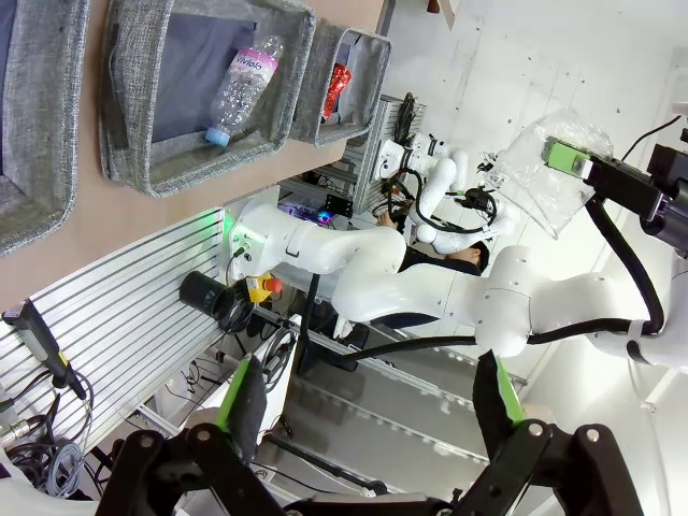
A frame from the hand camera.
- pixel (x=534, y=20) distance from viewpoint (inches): 105.2
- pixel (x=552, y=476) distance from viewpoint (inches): 3.6
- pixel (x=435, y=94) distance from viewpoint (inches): 129.4
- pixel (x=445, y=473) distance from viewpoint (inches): 122.5
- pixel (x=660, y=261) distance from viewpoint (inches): 81.2
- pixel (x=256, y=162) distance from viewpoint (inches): 25.4
